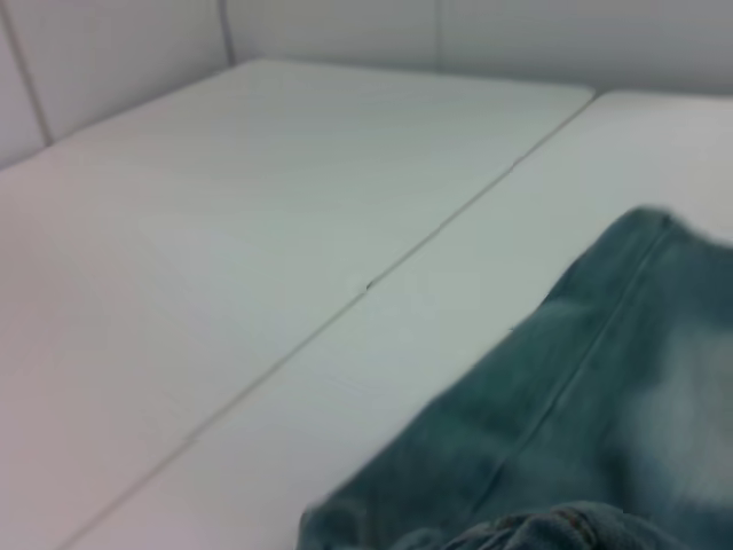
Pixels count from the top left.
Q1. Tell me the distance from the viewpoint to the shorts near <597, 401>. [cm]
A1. Approximately 40.4 cm.

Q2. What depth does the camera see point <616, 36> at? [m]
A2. Approximately 0.856 m.

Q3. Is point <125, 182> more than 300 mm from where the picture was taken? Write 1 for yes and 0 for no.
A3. 1

